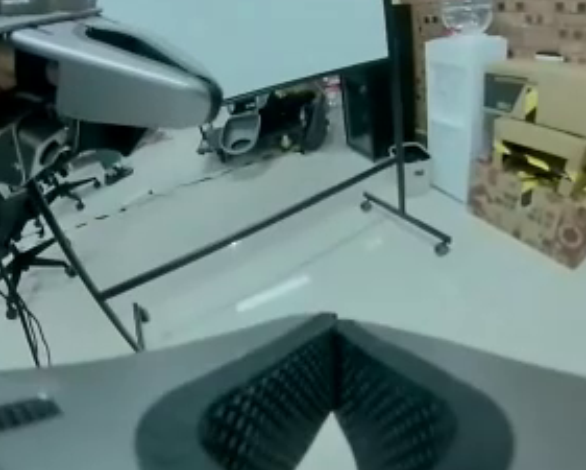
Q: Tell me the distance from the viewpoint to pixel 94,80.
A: 119 mm
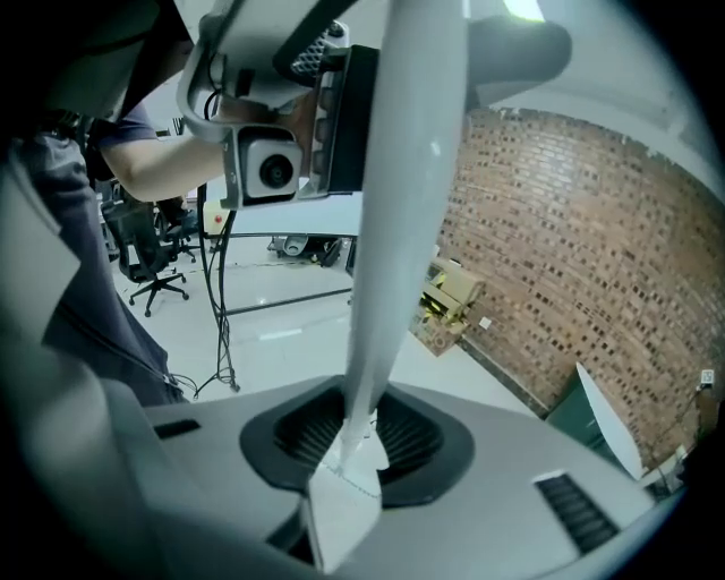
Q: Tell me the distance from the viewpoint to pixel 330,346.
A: 1250 mm
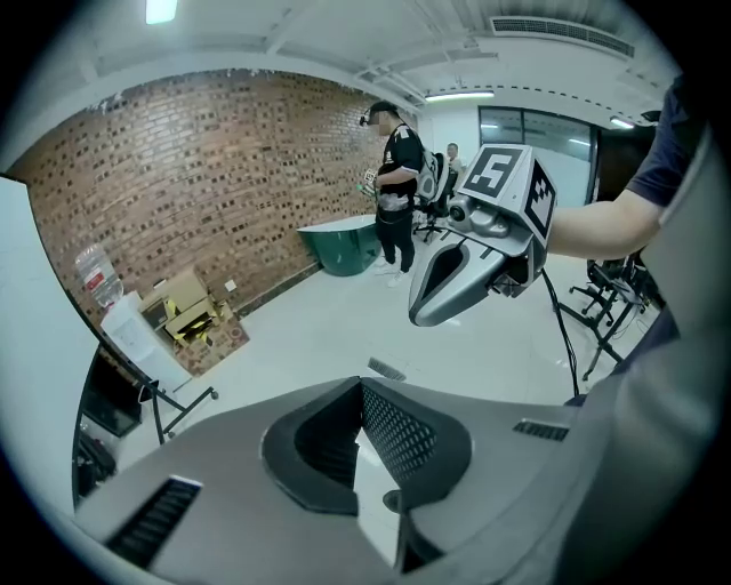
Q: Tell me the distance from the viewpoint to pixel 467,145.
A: 2591 mm
